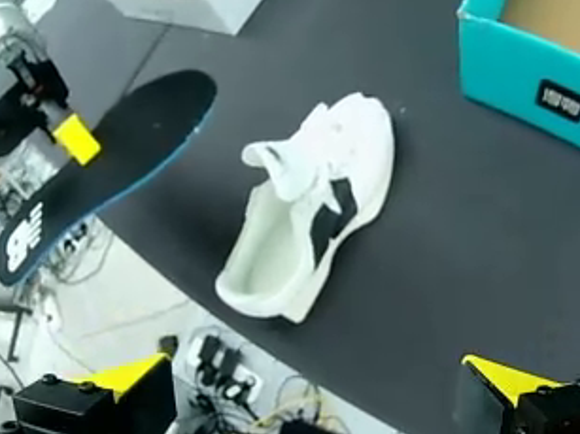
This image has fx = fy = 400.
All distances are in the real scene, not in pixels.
the spot at pixel column 203, row 351 / the spot at pixel column 144, row 97 distance	1.012m
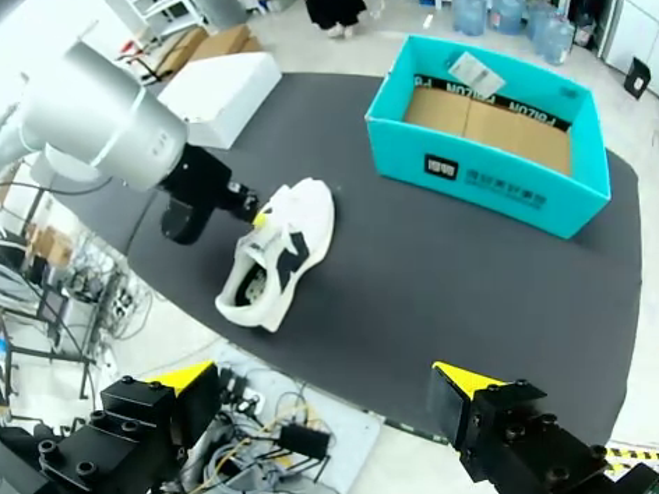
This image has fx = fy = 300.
the spot at pixel column 299, row 152 / the spot at pixel column 250, row 475 distance	1.178m
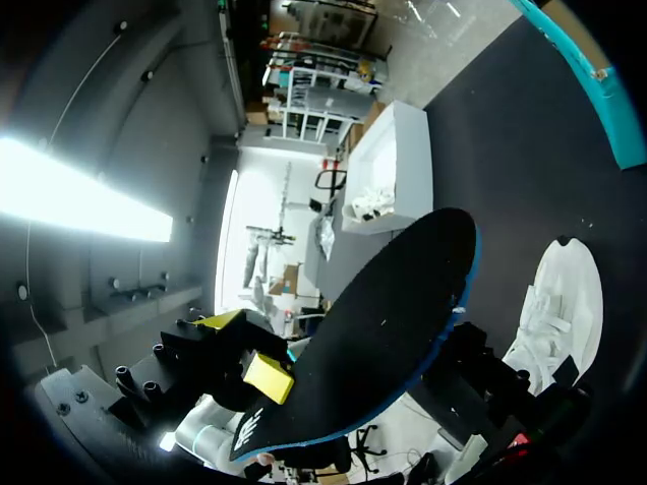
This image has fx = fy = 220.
the spot at pixel column 198, row 255 / the spot at pixel column 253, row 216 distance	1.563m
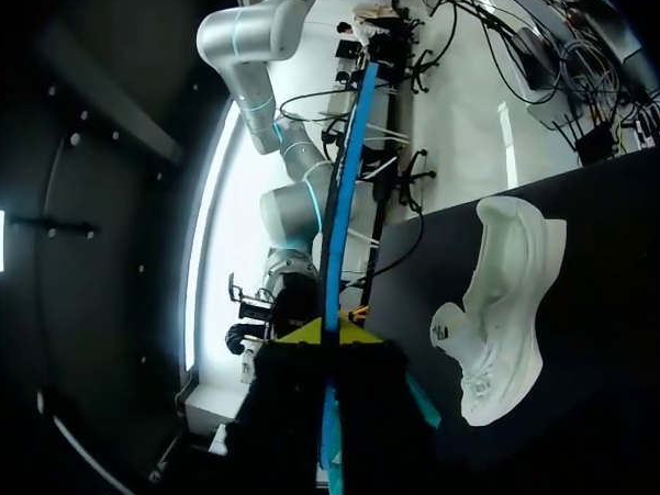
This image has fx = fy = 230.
the spot at pixel column 416, row 245 / the spot at pixel column 205, row 83 distance	4.142m
